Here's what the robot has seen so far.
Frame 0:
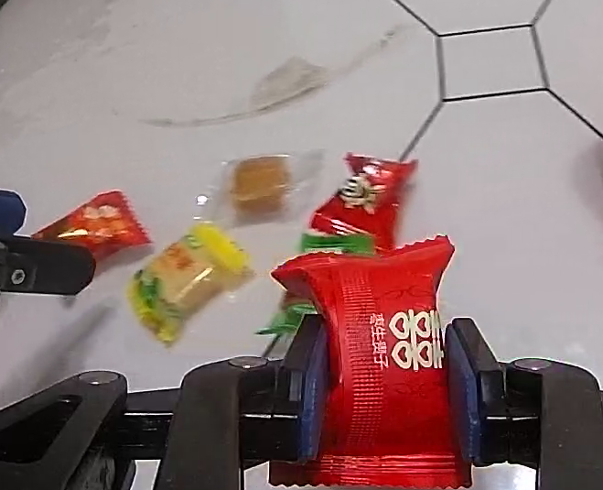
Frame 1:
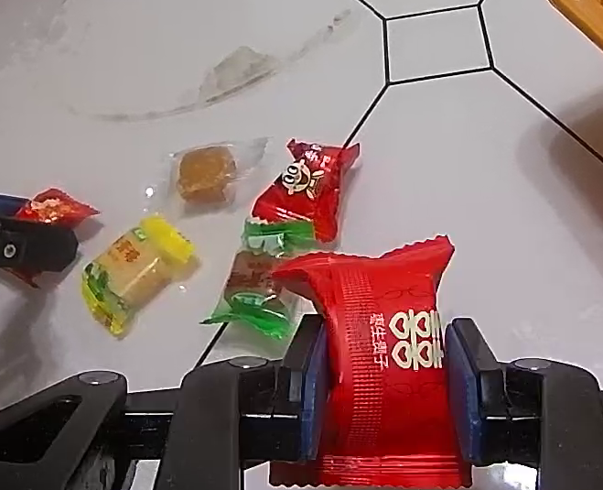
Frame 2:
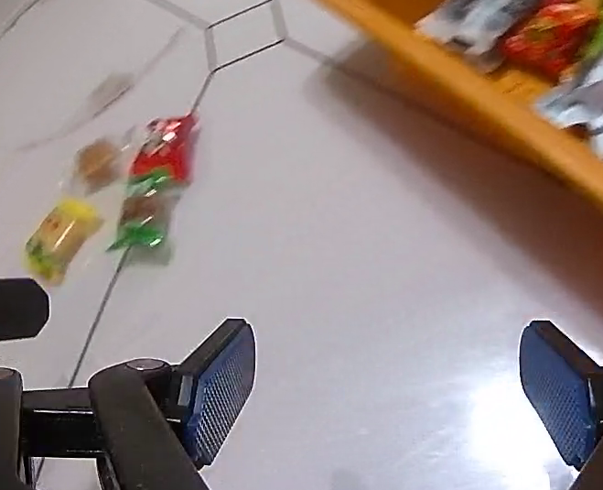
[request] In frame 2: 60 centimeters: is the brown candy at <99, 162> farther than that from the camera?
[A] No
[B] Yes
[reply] A
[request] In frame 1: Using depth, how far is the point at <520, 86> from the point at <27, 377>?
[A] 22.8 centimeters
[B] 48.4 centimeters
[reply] A
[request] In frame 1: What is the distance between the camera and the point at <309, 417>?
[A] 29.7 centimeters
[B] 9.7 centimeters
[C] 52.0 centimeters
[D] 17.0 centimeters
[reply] B
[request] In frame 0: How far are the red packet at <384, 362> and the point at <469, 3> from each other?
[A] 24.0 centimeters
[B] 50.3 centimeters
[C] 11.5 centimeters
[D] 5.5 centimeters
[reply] A
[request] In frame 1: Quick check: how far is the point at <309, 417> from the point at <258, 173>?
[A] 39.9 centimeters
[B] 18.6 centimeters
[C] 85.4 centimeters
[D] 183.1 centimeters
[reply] B
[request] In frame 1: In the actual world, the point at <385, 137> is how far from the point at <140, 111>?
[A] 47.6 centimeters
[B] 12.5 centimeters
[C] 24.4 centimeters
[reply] B
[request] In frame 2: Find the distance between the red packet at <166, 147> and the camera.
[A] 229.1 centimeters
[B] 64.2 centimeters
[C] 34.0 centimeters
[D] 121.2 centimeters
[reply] C
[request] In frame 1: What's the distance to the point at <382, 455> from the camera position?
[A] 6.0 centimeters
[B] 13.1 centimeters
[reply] B
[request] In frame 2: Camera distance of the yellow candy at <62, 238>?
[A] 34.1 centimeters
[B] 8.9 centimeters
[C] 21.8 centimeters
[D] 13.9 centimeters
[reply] A
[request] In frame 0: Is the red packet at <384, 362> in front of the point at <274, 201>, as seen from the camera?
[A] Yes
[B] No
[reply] A
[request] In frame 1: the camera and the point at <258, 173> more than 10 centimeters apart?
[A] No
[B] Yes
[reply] B
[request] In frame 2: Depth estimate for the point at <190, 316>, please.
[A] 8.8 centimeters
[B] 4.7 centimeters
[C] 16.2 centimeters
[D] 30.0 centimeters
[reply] D
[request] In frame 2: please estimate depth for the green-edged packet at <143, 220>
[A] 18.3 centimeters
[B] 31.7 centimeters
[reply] B
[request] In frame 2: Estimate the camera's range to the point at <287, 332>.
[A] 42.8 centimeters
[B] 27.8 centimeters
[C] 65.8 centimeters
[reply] B
